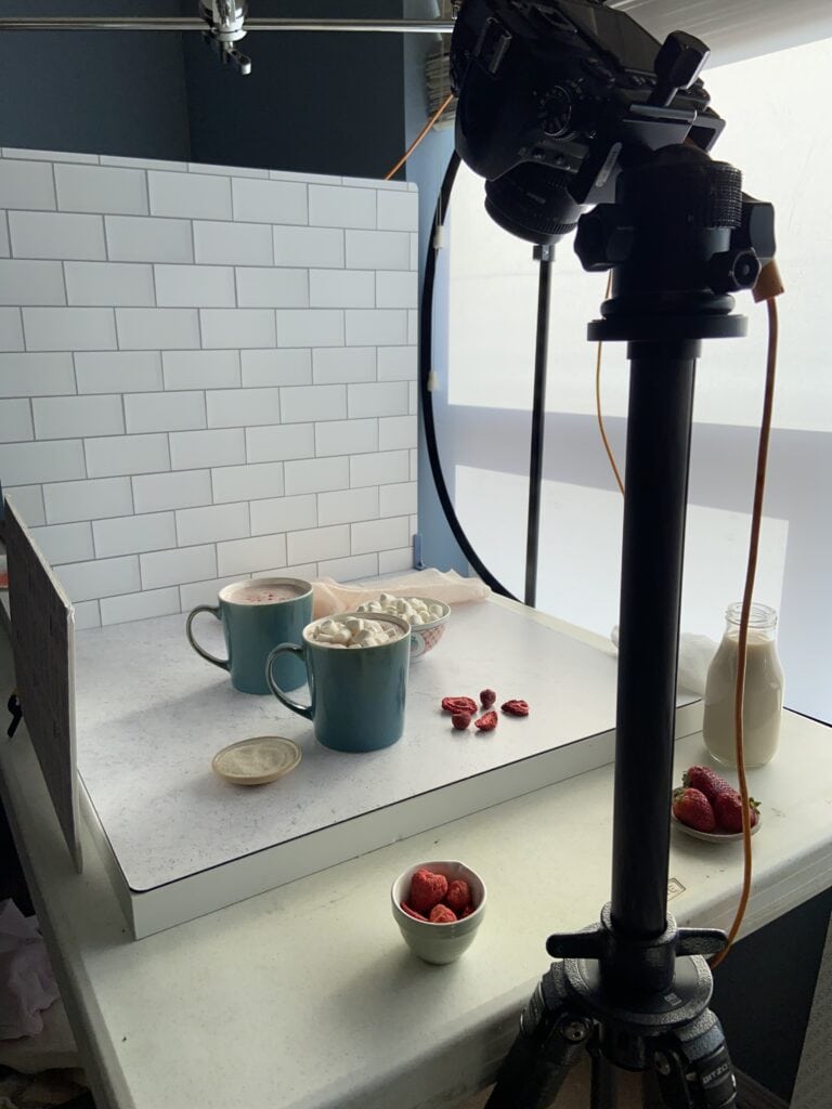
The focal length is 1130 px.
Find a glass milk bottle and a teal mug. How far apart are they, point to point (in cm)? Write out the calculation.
Glass milk bottle: pixel (754, 690), depth ~ 97.5 cm
Teal mug: pixel (350, 687), depth ~ 94.1 cm
Offset in the image plane ~ 34.7 cm
Depth offset = 97.5 - 94.1 = 3.4 cm
Distance = sqrt(offset in the image plane**2 + depth offset**2) = sqrt(34.7**2 + 3.4**2) = 34.9 cm
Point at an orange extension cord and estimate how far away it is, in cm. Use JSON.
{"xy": [767, 295], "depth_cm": 65.2}
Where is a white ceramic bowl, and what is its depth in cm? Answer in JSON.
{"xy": [438, 933], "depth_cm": 74.5}
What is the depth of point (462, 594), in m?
1.351
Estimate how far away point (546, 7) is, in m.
0.639
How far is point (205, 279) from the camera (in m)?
1.272
